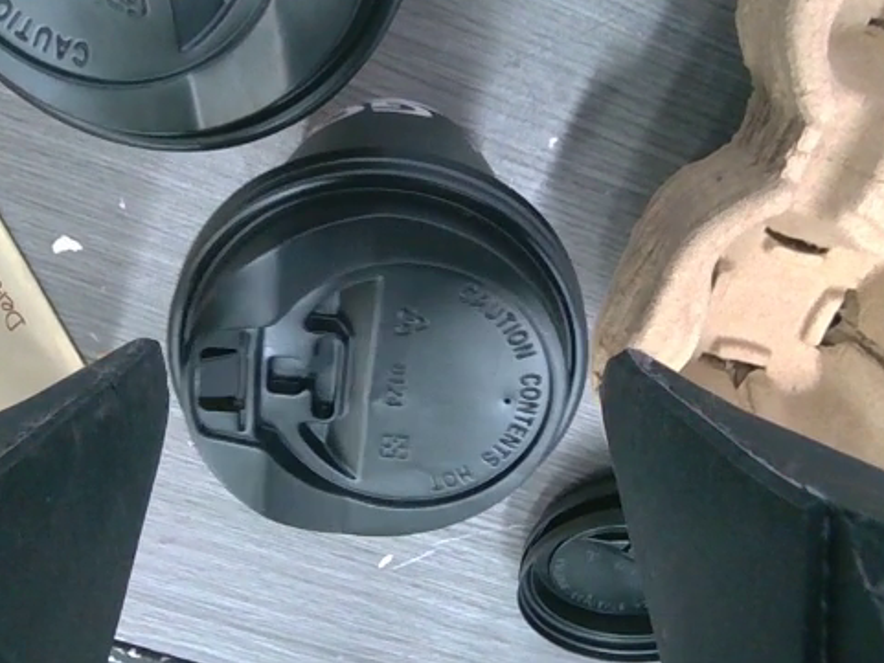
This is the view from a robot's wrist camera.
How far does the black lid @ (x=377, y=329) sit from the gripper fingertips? 0.6 centimetres.
